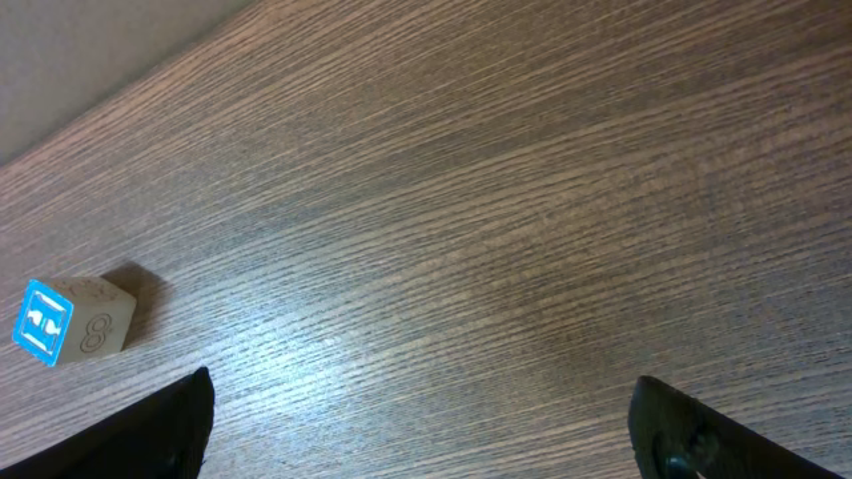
<question>How far must the arm move sideways so the gripper is aligned with the cube?
A. 6 in right
B. 6 in left</question>
<answer>B</answer>
<question>Tell me the along-axis distance from the gripper's tips to the cube. (in inches) Round it.</question>
<answer>3 in</answer>
